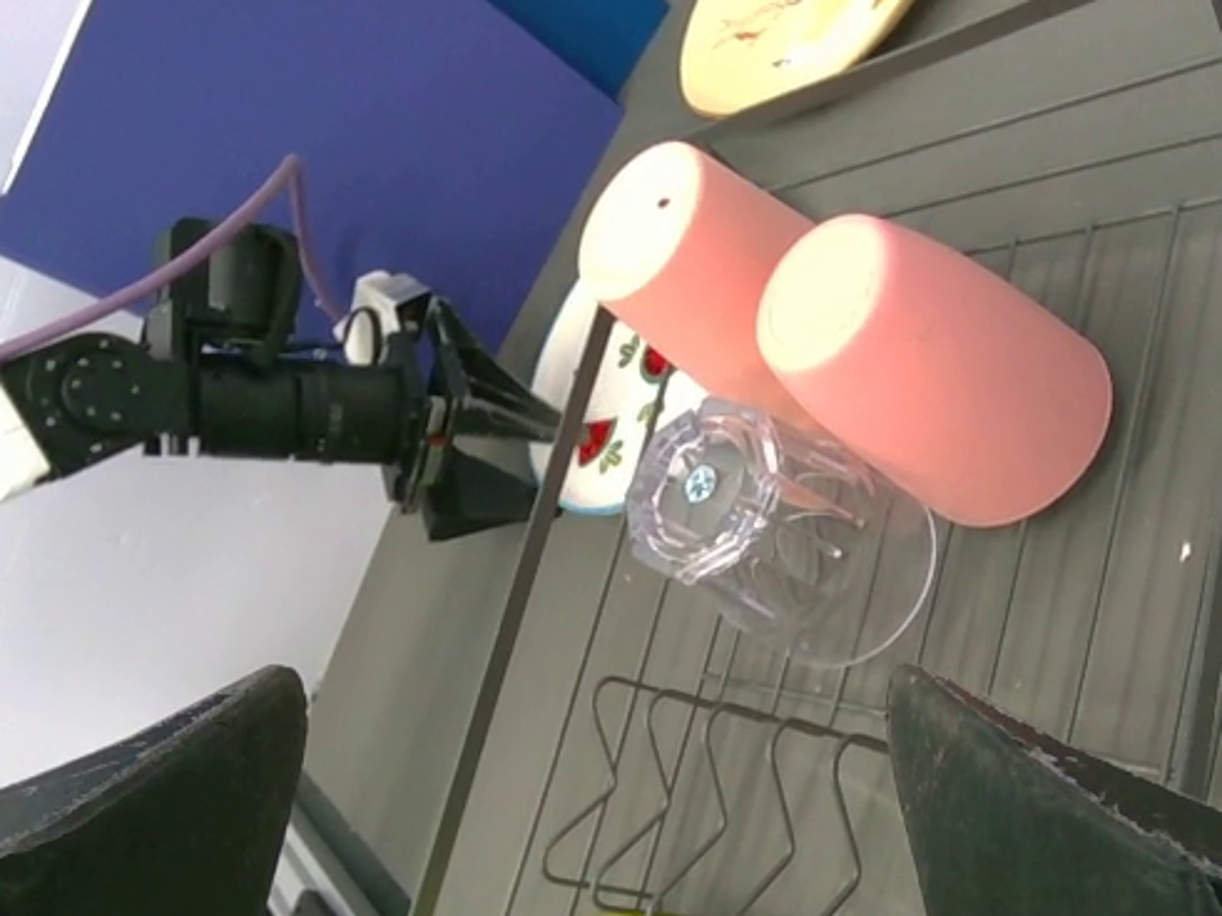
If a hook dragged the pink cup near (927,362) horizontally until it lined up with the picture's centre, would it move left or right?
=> left
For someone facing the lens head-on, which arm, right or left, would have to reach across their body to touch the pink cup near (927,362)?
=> right
